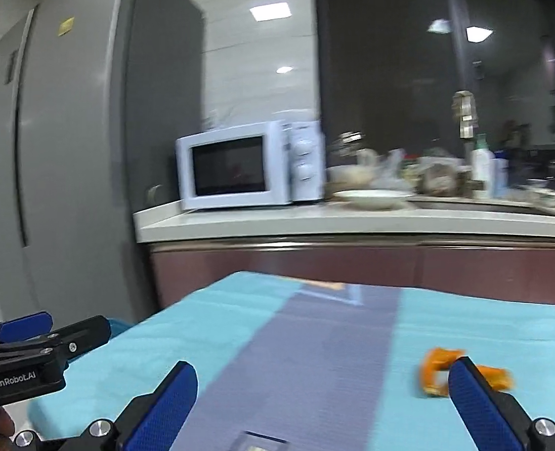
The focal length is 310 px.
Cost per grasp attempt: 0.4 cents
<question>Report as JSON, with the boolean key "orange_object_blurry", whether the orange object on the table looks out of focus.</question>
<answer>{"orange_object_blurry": true}</answer>
<question>I want the one farther from the camera, pixel (350, 13) or the grey fridge near (81, 140). Reply in plain English.</question>
<answer>Between pixel (350, 13) and the grey fridge near (81, 140), the greater distance from the camera belongs to pixel (350, 13).</answer>
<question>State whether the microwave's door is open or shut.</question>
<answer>The microwave's door is shut.</answer>
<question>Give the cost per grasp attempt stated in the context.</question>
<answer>0.4 cents</answer>
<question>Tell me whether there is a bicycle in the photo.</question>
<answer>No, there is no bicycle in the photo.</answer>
